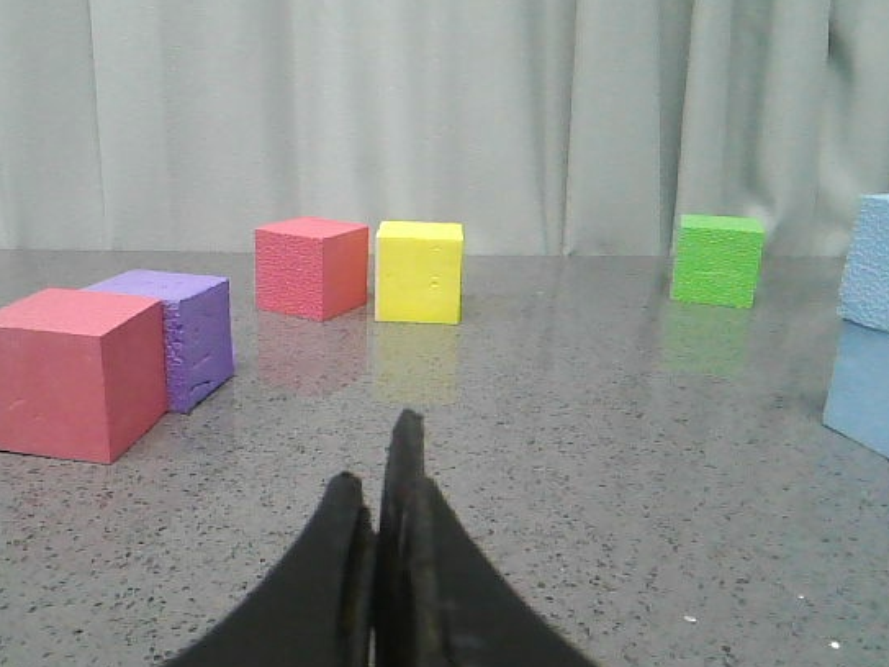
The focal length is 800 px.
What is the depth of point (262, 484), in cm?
34.6
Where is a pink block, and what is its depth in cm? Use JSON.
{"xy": [71, 361], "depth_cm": 34.4}
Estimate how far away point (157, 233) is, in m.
0.77
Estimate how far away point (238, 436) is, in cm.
38.9
